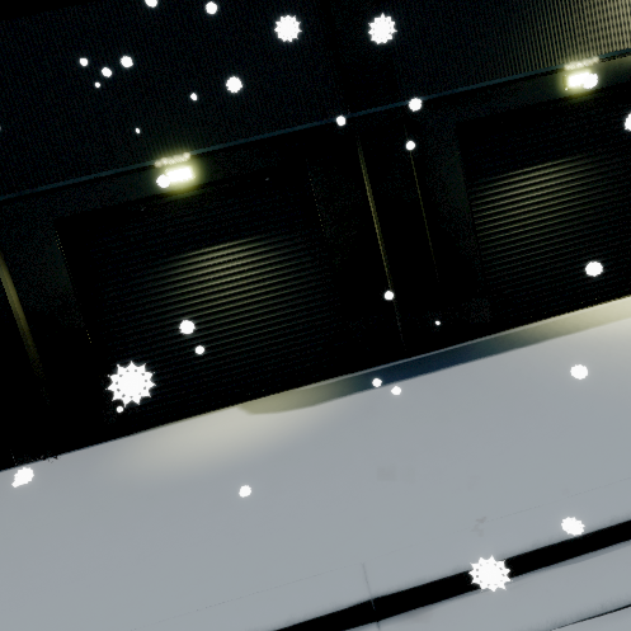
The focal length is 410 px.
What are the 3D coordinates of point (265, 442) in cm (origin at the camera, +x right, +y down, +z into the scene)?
(-73, 188, 617)

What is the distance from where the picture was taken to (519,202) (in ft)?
28.1

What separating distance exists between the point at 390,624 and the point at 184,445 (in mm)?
4791

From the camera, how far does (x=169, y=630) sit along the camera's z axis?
10.6 ft

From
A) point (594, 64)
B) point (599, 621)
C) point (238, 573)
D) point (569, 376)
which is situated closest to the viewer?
point (599, 621)

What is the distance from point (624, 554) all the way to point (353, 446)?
2.94m

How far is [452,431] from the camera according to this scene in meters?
5.05

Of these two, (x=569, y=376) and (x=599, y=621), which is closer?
(x=599, y=621)

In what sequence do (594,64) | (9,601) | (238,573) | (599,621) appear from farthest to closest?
(594,64) > (9,601) > (238,573) > (599,621)

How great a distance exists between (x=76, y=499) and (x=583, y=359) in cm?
772

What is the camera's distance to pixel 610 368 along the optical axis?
5.52 m

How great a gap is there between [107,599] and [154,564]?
0.45 m

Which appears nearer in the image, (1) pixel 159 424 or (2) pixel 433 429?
(2) pixel 433 429

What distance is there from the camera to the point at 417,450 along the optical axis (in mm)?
4847

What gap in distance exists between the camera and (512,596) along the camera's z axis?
2966 millimetres

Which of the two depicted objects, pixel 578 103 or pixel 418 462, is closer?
pixel 418 462

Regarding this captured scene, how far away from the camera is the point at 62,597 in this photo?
4.03 meters

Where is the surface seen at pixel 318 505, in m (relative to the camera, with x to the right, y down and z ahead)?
(0.04, 1.98, 4.31)

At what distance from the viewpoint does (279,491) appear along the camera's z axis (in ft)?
15.6

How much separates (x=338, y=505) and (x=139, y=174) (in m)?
6.83

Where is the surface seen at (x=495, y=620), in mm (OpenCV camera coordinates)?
(1245, 2087, 2820)

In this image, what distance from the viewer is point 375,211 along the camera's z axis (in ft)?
25.9

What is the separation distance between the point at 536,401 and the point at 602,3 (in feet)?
27.4
